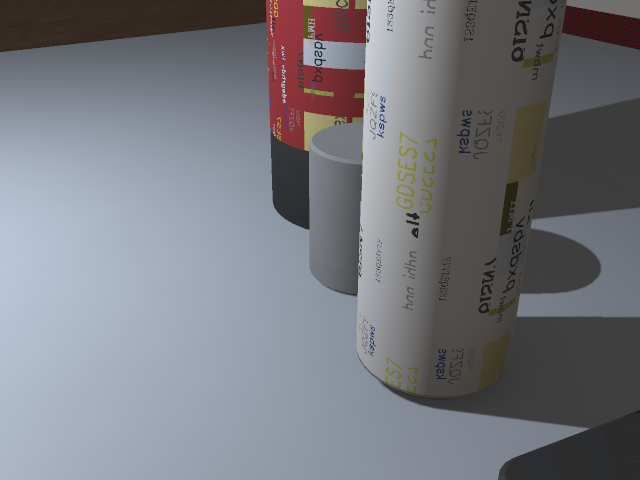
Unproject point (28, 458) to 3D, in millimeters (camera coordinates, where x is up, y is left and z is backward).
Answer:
(-64, 85, -205)

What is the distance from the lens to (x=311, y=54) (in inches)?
11.68

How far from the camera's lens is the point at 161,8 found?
4195 mm

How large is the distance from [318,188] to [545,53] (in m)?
0.114

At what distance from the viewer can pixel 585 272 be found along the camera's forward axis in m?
0.301

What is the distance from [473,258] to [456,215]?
0.015 meters

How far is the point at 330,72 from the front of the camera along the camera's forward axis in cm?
29.6

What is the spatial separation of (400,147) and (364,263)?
0.045 meters

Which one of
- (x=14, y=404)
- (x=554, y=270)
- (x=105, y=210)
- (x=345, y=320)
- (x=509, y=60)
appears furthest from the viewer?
(x=105, y=210)

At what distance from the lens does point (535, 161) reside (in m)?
0.196

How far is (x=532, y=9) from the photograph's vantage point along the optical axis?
170 millimetres

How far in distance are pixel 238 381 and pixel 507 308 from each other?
3.61 inches

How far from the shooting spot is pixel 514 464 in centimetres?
19.2

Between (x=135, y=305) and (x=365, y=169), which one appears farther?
(x=135, y=305)

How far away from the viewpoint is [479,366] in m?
0.219

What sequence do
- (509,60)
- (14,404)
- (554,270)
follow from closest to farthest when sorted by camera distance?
(509,60) < (14,404) < (554,270)

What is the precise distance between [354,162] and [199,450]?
0.376ft

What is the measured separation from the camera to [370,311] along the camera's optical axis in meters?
0.224

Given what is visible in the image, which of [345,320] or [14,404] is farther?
[345,320]

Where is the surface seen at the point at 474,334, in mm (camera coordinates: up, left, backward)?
(-29, -47, -212)

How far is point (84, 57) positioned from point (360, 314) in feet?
1.687

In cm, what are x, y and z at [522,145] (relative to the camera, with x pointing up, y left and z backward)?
(2.5, -5.4, -18.8)

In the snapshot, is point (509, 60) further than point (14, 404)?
No
